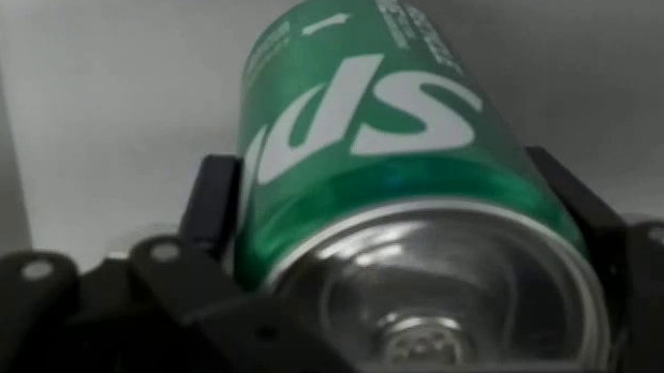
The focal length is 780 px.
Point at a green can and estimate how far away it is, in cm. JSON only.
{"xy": [409, 232], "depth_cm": 12.2}
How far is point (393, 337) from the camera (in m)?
0.129
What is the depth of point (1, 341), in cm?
10.3
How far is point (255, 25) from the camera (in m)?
0.245
